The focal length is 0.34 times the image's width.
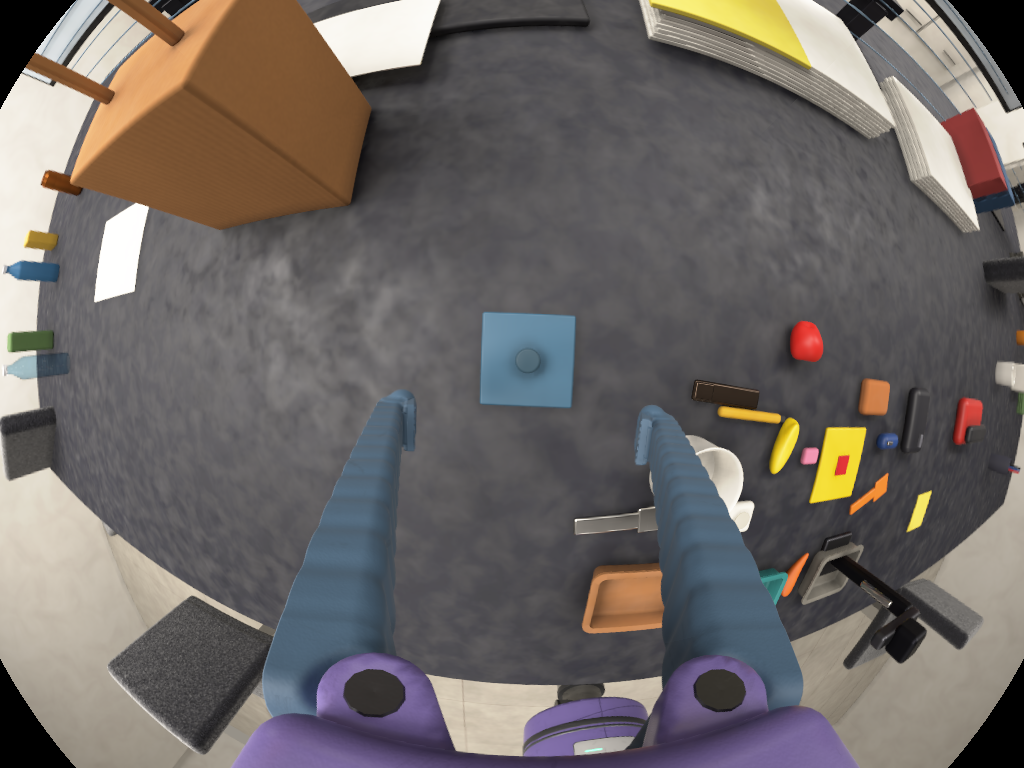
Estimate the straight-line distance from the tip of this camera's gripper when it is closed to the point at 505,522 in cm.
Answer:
19.3

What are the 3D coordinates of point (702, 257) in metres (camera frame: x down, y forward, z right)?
(-0.162, 0.383, 0.244)

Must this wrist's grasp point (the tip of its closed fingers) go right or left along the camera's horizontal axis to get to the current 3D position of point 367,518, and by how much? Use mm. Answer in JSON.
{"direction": "left", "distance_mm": 56}

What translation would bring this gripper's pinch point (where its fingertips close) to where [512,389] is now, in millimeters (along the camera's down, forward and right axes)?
(-29, 102, -12)

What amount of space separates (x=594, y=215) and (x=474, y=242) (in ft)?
0.490

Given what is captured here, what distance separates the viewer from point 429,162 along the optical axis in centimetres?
38.1

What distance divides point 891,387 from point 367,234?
0.933 meters

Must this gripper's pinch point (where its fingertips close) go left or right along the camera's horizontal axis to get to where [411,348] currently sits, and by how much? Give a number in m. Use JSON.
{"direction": "left", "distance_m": 0.134}

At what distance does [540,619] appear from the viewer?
0.445 m

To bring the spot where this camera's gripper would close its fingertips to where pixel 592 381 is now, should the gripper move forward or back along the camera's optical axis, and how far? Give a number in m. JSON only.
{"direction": "forward", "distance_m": 0.104}

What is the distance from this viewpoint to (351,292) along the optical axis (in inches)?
15.85

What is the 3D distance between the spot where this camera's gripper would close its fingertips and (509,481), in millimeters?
149

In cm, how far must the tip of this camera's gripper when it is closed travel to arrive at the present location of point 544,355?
12.1

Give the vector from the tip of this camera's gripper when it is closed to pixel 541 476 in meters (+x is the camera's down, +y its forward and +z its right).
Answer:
(0.079, 0.119, 0.023)

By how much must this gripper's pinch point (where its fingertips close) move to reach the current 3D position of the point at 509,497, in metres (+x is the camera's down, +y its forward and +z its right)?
(0.107, 0.123, -0.016)

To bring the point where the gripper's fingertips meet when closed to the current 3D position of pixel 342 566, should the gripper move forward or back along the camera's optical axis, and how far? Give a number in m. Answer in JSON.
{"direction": "back", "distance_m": 0.231}

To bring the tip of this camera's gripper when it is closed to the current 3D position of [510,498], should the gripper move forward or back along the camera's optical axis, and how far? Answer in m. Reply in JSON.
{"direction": "forward", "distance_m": 0.123}

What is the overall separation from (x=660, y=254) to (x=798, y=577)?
2.081ft

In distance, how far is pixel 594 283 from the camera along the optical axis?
393 mm

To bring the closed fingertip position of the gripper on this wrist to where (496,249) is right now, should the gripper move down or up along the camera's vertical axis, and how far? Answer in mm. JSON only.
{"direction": "up", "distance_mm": 194}
